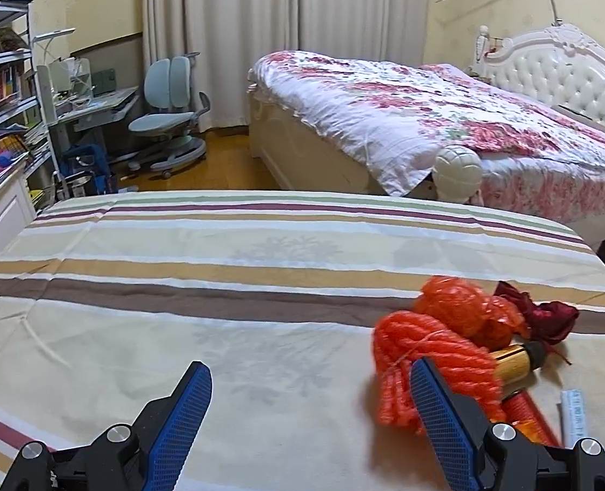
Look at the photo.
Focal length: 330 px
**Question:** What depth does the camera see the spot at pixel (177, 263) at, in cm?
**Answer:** Around 27.0 cm.

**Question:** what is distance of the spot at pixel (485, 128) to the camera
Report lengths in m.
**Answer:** Estimated at 0.672 m.

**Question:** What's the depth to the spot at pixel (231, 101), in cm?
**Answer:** Roughly 253.1 cm.

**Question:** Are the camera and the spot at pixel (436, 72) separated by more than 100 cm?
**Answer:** yes

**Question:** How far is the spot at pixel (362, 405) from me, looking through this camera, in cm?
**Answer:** Looks like 16.5 cm.

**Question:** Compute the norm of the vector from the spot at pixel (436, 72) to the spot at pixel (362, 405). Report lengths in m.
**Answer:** About 2.483 m.

